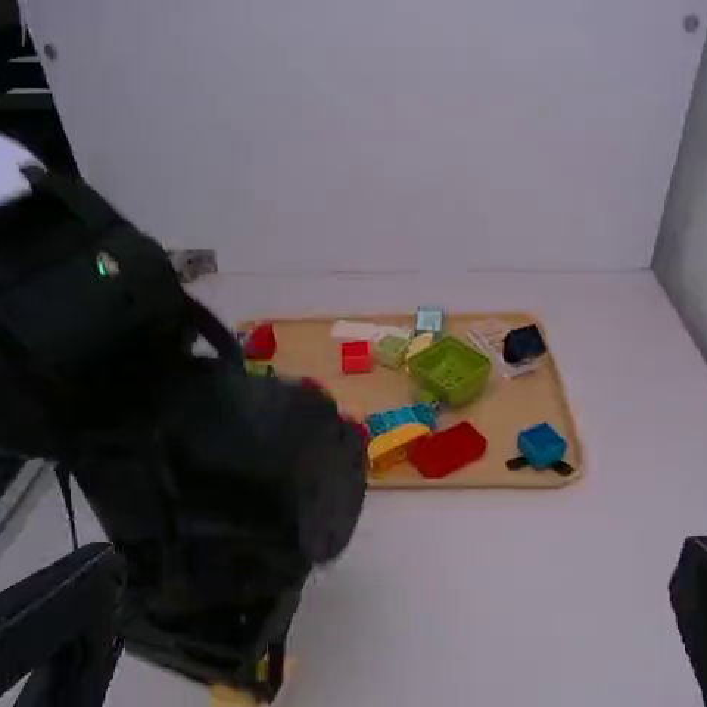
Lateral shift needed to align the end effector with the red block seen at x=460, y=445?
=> 5.4 centimetres right.
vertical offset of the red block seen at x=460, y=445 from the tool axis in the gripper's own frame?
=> 22.8 centimetres down.
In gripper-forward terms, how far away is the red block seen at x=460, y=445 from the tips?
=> 37.3 centimetres.
